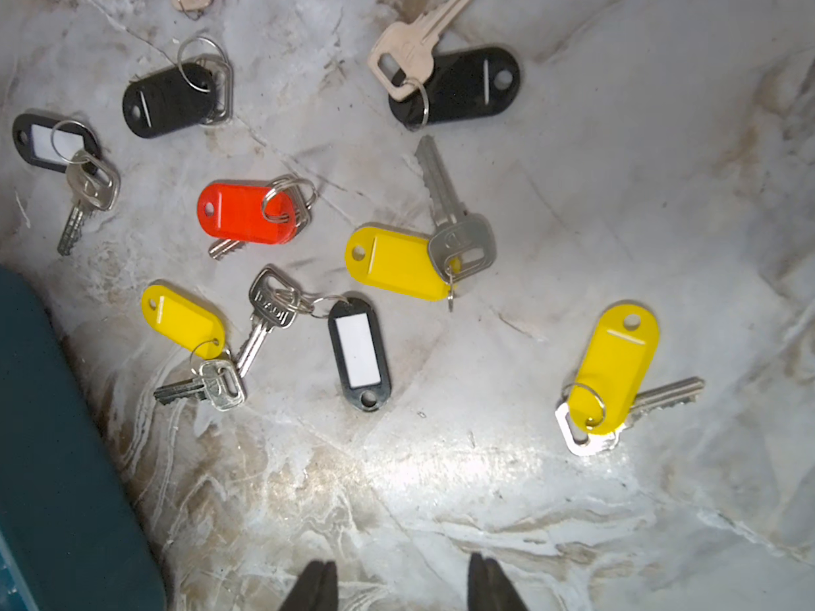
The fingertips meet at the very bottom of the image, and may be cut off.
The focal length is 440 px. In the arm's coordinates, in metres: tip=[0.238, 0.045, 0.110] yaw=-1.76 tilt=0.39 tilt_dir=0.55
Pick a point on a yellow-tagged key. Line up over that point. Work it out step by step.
Yellow-tagged key: at (178, 317)
Where the gripper would land: (468, 415)
Error right in the image ≈ -0.139 m
Error up in the image ≈ 0.033 m
Image right, in the arm's axes = (cos(yaw), sin(yaw)) = (cos(-1.76), sin(-1.76)) = (-0.188, -0.982)
Image up, in the arm's axes = (-sin(yaw), cos(yaw)) = (0.982, -0.188)
Move = error right · image right + error up · image up = -0.139 · (-0.188, -0.982) + 0.033 · (0.982, -0.188) = (0.059, 0.130) m
Target = tip + move = (0.238, 0.045) + (0.059, 0.130) = (0.297, 0.175) m
Length of the move = √(0.059² + 0.130²) = 0.143 m
Lined up before moving (within 0.02 m)? 0.143 ≥ 0.02, so no
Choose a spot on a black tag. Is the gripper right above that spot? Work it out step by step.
Black tag: at (354, 320)
Where the gripper would land: (468, 415)
Error right in the image ≈ -0.050 m
Error up in the image ≈ 0.036 m
Image right, in the arm's axes = (cos(yaw), sin(yaw)) = (cos(-1.76), sin(-1.76)) = (-0.188, -0.982)
Image up, in the arm's axes = (-sin(yaw), cos(yaw)) = (0.982, -0.188)
Move = error right · image right + error up · image up = -0.050 · (-0.188, -0.982) + 0.036 · (0.982, -0.188) = (0.045, 0.042) m
Target = tip + move = (0.238, 0.045) + (0.045, 0.042) = (0.283, 0.087) m
Length of the move = √(0.045² + 0.042²) = 0.062 m
Lined up (within 0.02 m)? 0.062 ≥ 0.02, so no
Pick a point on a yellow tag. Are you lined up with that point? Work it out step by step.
Yellow tag: at (389, 261)
Where the gripper would land: (468, 415)
Error right in the image ≈ -0.034 m
Error up in the image ≈ 0.060 m
Image right, in the arm's axes = (cos(yaw), sin(yaw)) = (cos(-1.76), sin(-1.76)) = (-0.188, -0.982)
Image up, in the arm's axes = (-sin(yaw), cos(yaw)) = (0.982, -0.188)
Move = error right · image right + error up · image up = -0.034 · (-0.188, -0.982) + 0.060 · (0.982, -0.188) = (0.065, 0.022) m
Target = tip + move = (0.238, 0.045) + (0.065, 0.022) = (0.303, 0.067) m
Length of the move = √(0.065² + 0.022²) = 0.069 m
Lined up (within 0.02 m)? 0.069 ≥ 0.02, so no
